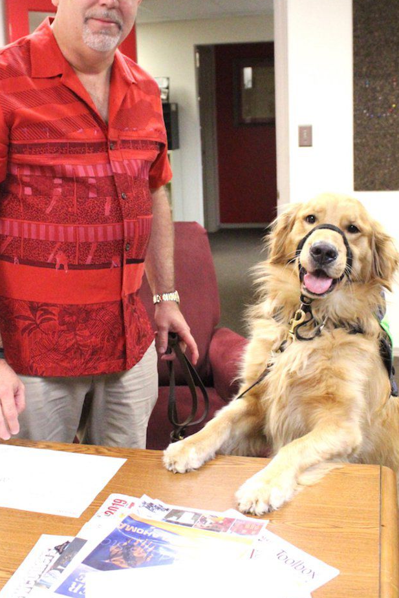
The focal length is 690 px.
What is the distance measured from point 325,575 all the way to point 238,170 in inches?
366

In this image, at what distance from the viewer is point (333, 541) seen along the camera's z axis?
3.51ft

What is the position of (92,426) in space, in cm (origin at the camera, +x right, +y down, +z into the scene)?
(-28, 33, 177)

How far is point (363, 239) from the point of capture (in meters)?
1.82

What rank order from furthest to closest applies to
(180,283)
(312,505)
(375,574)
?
(180,283) > (312,505) > (375,574)

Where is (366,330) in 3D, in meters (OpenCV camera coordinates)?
(0.41, 0.08, 1.71)

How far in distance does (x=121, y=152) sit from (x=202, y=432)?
2.16 feet

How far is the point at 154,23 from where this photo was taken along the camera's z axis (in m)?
8.12

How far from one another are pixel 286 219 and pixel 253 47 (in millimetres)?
8275

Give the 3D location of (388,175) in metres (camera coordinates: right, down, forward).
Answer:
(1.21, -0.79, 4.40)

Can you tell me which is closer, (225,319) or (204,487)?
(204,487)

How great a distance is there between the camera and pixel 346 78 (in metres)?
4.33

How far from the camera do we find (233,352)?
268cm

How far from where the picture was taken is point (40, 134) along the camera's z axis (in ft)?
4.76

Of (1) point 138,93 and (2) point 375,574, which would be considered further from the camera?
(1) point 138,93

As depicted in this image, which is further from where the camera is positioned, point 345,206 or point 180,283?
point 180,283

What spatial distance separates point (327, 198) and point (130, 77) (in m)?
0.61

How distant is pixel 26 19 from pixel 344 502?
356cm

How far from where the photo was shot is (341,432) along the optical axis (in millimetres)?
1510

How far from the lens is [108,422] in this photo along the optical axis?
175cm

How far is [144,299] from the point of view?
2765mm

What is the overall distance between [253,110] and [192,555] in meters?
9.31

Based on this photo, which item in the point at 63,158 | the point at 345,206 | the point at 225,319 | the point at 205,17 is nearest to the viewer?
the point at 63,158
